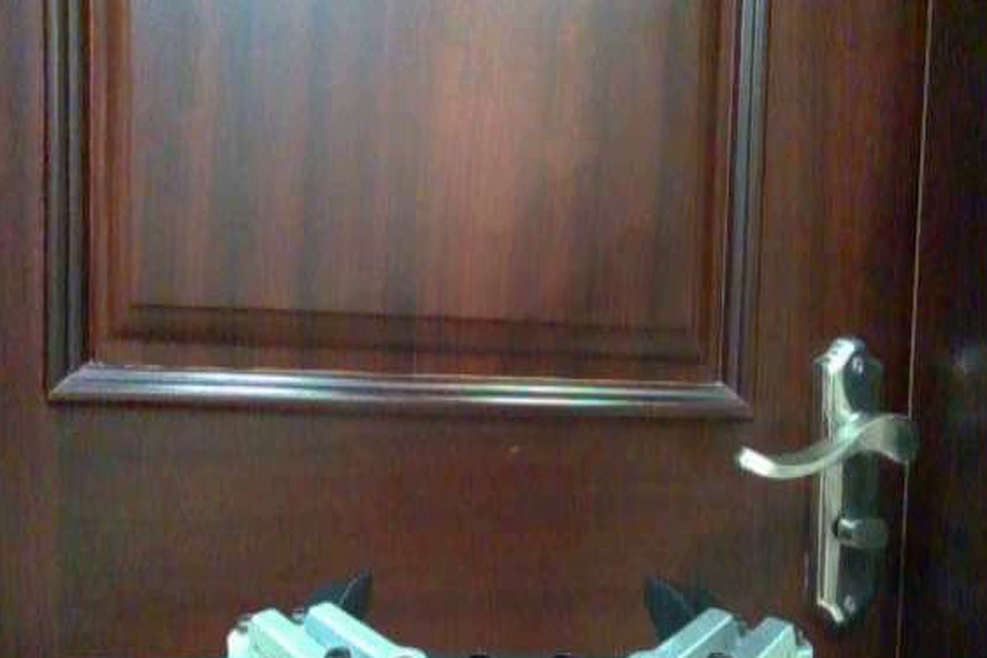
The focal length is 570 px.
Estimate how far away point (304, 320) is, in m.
0.369
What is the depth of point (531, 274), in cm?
38.4
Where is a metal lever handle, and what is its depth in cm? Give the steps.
Location: (887, 436)
Opposite edges: (736, 458), (917, 434)
Size in pixels = sqrt((917 - 736)^2 + (458 - 434)^2) = 183 px
True size: about 11.9 cm
Distance from the camera = focal length * true size / size in pixels = 570 * 11.9 / 183 = 37.1 cm
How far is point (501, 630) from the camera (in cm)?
38.9
